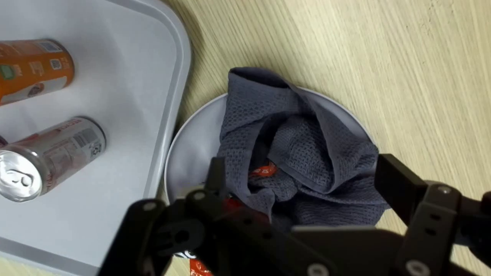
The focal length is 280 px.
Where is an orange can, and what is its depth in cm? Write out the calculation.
Pixel: (36, 61)
Edge pixels: (35, 40), (37, 95)
Size in the image = √((37 - 35)² + (95 - 40)²) = 55 px
True size ≈ 5.7 cm
Distance from the camera = focal length × true size / size in the image = 280 × 5.7 / 55 = 29.0 cm
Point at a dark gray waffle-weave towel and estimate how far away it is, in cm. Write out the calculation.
Pixel: (280, 129)
Edge pixels: (226, 111), (374, 223)
Size in the image = √((374 - 226)² + (223 - 111)²) = 186 px
True size ≈ 20.8 cm
Distance from the camera = focal length × true size / size in the image = 280 × 20.8 / 186 = 31.3 cm
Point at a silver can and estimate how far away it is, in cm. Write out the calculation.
Pixel: (41, 159)
Edge pixels: (39, 132), (59, 183)
Size in the image = √((59 - 39)² + (183 - 132)²) = 55 px
True size ≈ 5.5 cm
Distance from the camera = focal length × true size / size in the image = 280 × 5.5 / 55 = 28.0 cm
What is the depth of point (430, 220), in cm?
8.7
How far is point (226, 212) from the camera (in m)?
0.10
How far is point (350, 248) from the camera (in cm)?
8.5
